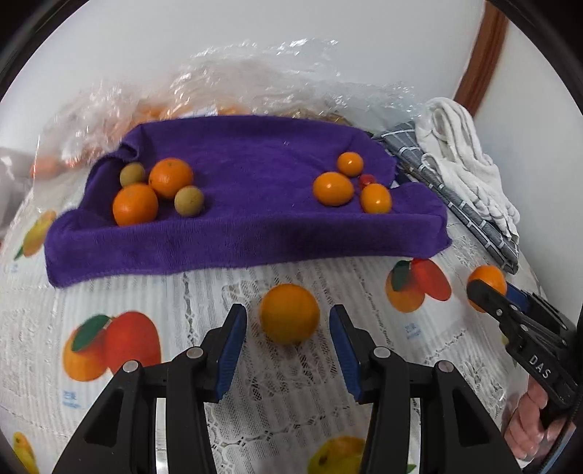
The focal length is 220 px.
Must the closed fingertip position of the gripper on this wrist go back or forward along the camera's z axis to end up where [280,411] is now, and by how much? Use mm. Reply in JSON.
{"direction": "back", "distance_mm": 31}

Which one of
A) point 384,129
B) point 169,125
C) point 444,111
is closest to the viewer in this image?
point 169,125

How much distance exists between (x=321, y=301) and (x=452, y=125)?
36.6 centimetres

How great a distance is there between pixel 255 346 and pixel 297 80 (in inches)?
14.26

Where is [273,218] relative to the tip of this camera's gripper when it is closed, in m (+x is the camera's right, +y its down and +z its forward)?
(-0.010, -0.055, 0.005)

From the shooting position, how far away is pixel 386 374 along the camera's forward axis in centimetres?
6.0

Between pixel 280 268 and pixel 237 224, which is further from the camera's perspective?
pixel 280 268

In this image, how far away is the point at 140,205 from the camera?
138 mm

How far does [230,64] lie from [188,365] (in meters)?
0.379

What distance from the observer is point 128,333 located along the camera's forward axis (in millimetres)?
107

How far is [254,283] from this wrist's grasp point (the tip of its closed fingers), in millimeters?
32

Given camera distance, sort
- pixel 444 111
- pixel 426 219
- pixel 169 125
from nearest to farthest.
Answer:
pixel 426 219
pixel 169 125
pixel 444 111

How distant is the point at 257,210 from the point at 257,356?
116 mm

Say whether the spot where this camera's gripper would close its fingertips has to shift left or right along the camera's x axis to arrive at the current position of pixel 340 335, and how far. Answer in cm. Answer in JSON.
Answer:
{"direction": "right", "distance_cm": 2.2}

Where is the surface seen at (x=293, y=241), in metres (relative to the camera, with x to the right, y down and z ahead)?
(0.003, -0.008, 0.150)

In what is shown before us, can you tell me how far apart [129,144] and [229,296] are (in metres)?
0.205

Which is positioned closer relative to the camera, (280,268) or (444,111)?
(280,268)

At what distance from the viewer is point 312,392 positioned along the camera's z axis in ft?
0.359

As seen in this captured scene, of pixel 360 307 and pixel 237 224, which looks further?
pixel 360 307

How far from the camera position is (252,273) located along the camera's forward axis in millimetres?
152

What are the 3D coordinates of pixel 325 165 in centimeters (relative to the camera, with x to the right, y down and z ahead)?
(4.3, -10.2, 24.7)

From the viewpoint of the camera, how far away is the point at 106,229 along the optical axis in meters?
0.107

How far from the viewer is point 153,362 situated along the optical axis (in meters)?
0.101

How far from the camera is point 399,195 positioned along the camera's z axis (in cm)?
23.3

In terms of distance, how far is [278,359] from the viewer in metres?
0.120

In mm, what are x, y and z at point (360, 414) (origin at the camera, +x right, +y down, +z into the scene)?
(43, 96, 103)

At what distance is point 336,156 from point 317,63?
171 mm
